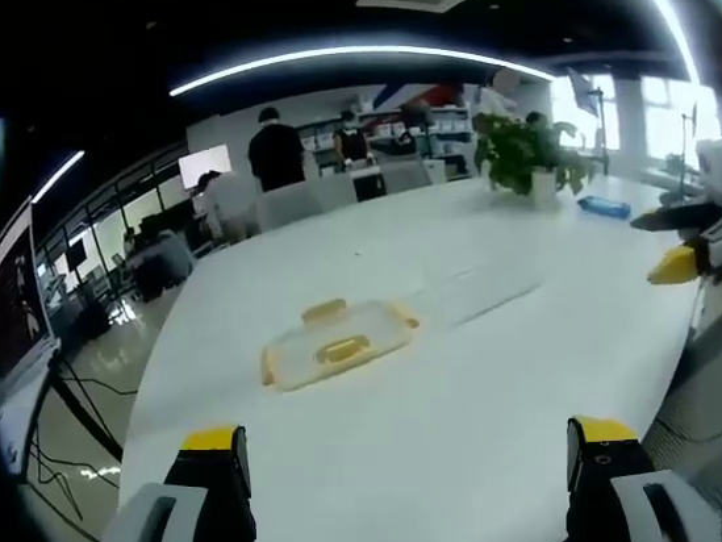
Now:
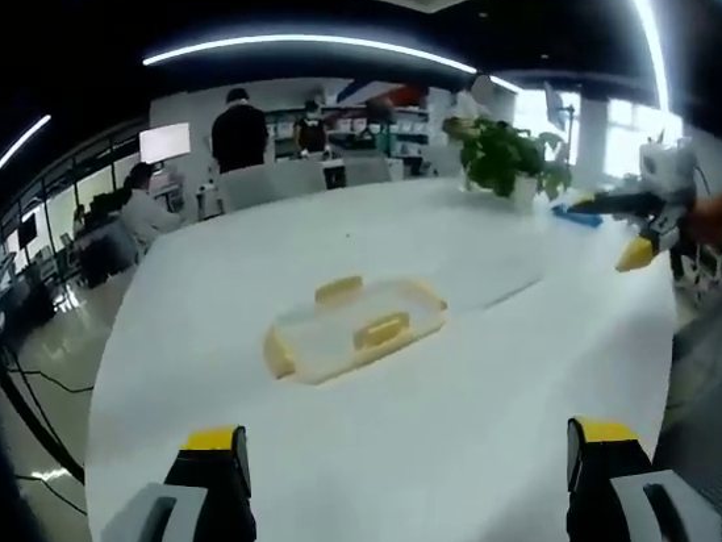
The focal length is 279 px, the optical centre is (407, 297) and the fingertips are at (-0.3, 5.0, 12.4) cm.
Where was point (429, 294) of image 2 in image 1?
[399, 314]
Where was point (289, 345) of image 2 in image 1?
[273, 360]
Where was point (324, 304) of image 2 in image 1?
[311, 325]
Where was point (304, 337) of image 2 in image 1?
[288, 353]
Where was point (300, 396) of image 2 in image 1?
[278, 401]
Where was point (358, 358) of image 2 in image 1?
[325, 370]
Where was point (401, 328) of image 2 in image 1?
[361, 347]
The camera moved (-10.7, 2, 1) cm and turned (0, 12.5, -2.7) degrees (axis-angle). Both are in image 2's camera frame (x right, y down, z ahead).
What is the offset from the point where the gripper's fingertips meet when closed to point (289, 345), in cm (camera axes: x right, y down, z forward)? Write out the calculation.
Same point in image 1: (273, 360)
Lens distortion: too large to triangulate
Depth ≈ 26.5 cm
Right of the camera ≈ -12.0 cm
Down from the camera ≈ 4.9 cm
Offset = (right, down, depth) − fingertips = (-12.0, 4.9, 26.5) − (-0.3, 5.0, 12.4) = (-11.7, -0.1, 14.1) cm
Between the fingers? no
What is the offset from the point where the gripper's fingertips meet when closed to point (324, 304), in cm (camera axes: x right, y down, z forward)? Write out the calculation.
Same point in image 1: (311, 325)
Lens distortion: small
Corrected for the turn = (311, 325) rotated by (0, -12.5, 2.7) degrees = (235, 321)
Parallax in x = 235 − 324 = -89 px
Pixels from centre = 235 − 407 = -172 px
Depth = (focal length × move right − pixels from centre × move ahead) / parallax = (279 × (-10.7) − (-172) × 1) / (-89) = (-2985.3 − (-172)) / (-89) = -2813.3 / (-89) = 31.6 cm
Right of the camera ≈ -9.7 cm
Down from the camera ≈ 0.9 cm
Offset = (right, down, depth) − fingertips = (-9.7, 0.9, 31.6) − (-0.3, 5.0, 12.4) = (-9.4, -4.1, 19.2) cm
Between the fingers? no
